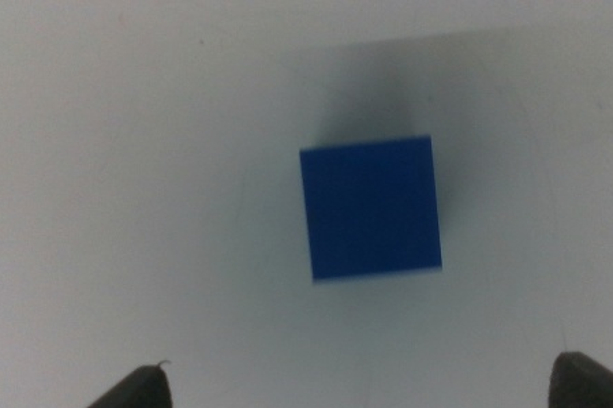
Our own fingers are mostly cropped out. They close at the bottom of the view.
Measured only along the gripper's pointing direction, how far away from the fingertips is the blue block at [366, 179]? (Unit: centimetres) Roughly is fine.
13 cm.
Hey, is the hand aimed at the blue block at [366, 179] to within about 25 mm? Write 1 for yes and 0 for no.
1
